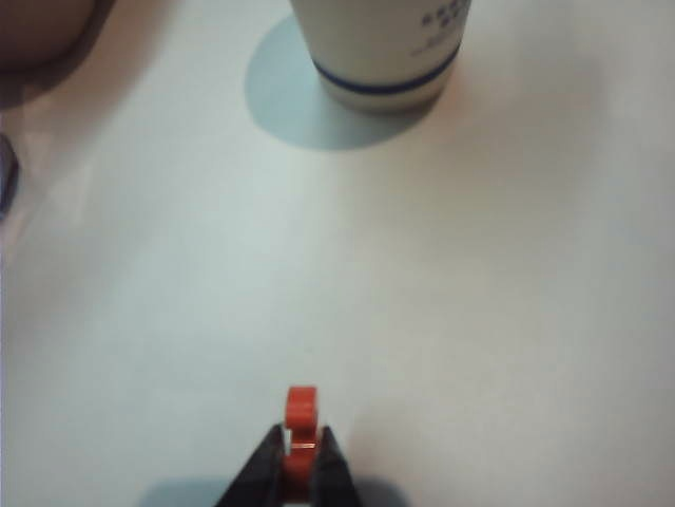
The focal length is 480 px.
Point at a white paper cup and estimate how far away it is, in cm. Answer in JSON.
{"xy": [383, 53], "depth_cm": 14.1}
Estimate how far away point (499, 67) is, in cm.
17.3
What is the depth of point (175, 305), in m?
0.151
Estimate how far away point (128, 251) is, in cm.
16.1
